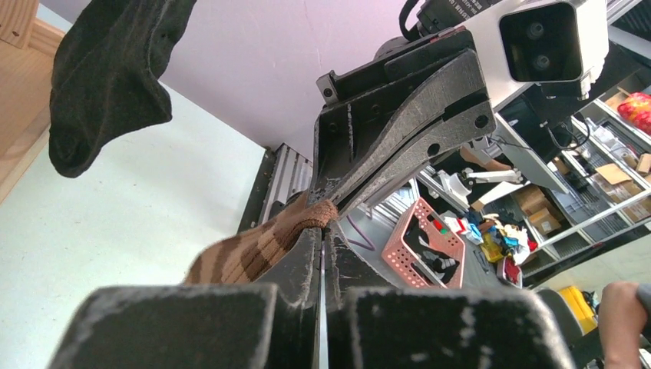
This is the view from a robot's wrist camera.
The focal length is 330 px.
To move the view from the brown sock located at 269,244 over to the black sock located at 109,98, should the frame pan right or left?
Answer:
Left.
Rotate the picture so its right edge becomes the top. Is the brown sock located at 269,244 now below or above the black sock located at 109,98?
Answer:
Above.
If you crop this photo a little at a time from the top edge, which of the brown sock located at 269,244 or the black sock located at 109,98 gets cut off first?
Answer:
The black sock.
